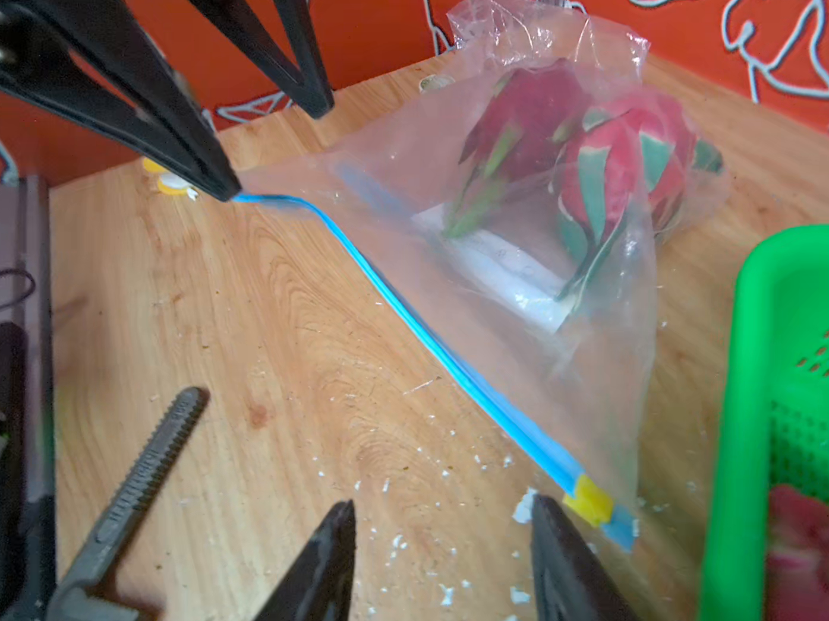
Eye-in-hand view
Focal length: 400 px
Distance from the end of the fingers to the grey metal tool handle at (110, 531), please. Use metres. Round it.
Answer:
Around 0.23 m.
